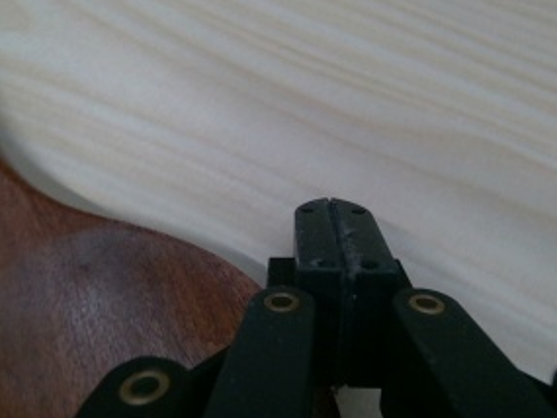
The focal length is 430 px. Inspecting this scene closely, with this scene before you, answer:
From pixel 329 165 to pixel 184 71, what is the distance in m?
0.06

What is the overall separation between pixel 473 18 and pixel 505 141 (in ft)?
0.16

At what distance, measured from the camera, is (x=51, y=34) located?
0.14 m

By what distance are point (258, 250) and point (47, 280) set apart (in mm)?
50

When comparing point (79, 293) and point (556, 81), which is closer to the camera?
point (79, 293)

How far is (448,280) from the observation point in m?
0.11

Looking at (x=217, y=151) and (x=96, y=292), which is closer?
(x=96, y=292)

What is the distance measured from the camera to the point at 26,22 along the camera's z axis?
0.14 m

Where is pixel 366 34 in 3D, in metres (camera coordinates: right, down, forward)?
(0.030, -0.059, 0.141)

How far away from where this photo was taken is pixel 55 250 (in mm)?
91

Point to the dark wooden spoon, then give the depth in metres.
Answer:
(57, 290), 0.088 metres

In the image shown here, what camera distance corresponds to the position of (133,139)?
0.13 meters

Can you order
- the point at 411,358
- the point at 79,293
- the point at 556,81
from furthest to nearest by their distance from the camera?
the point at 556,81 → the point at 79,293 → the point at 411,358

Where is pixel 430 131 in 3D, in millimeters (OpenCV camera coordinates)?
(47, -24, 129)

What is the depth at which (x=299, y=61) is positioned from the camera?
0.14 m

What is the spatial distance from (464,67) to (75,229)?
12.5 cm

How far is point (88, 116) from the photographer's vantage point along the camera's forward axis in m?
0.13

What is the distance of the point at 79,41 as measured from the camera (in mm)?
138
